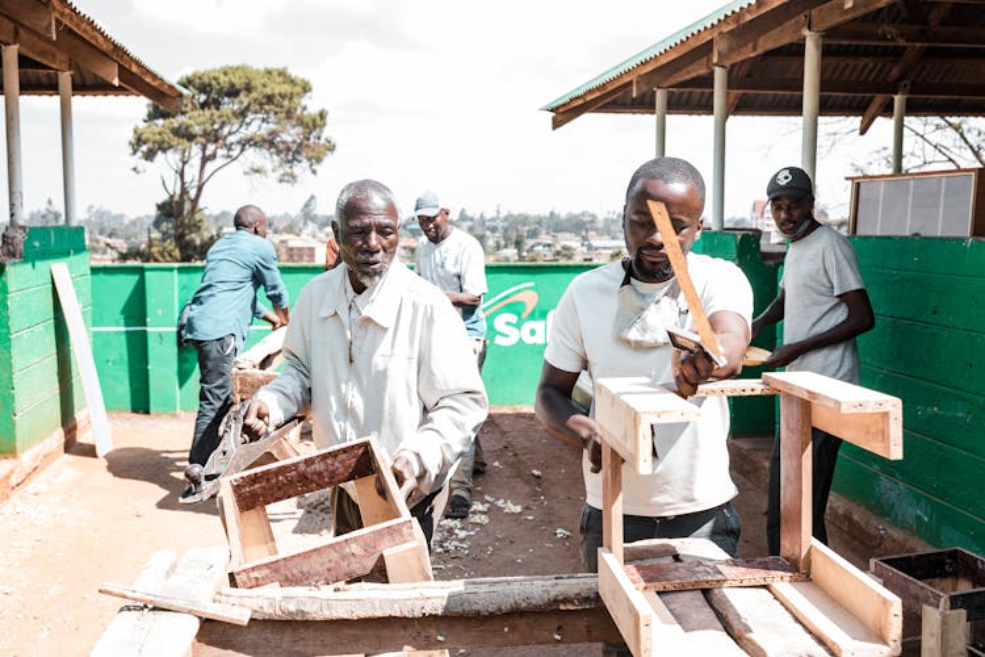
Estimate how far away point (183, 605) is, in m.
1.914
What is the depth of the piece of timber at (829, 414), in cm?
179.4
